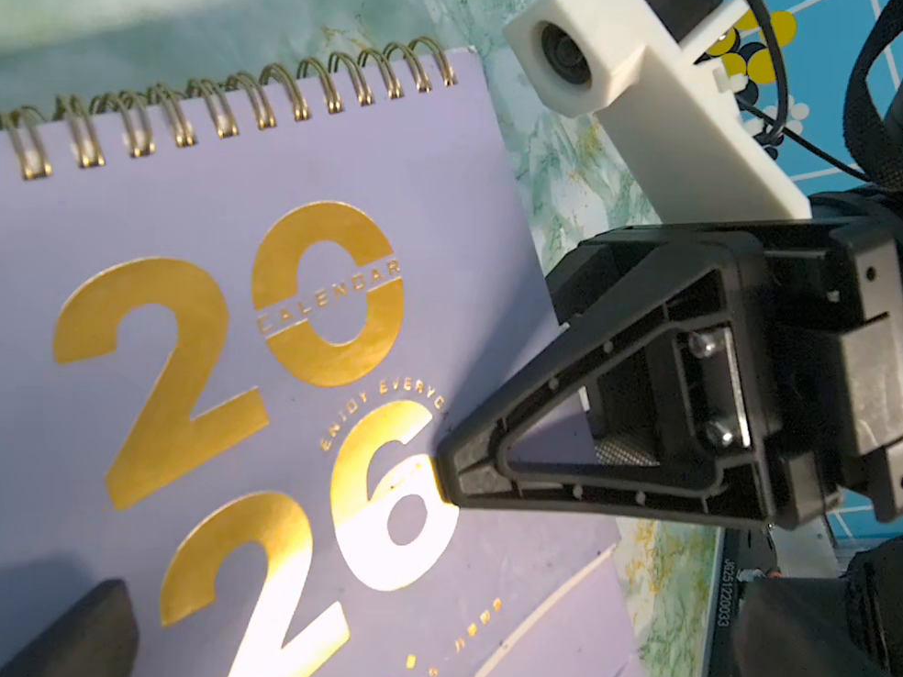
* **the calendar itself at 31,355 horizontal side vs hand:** left
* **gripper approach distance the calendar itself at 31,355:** 2.3 centimetres
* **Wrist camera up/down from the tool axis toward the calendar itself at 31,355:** up
